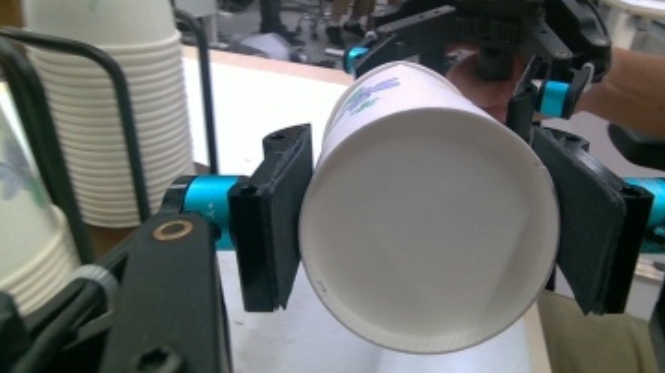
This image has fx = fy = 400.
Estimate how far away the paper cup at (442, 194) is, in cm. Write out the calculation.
True size ≈ 5.1 cm
Edge pixels: (343, 321), (498, 124)
Size in the image = √((498 - 343)² + (321 - 124)²) = 251 px
Depth = focal length · true size / size in the image = 400 · 5.1 / 251 = 8.1 cm
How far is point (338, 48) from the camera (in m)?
2.974
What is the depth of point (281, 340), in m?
0.203
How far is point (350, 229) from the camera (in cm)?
8.1
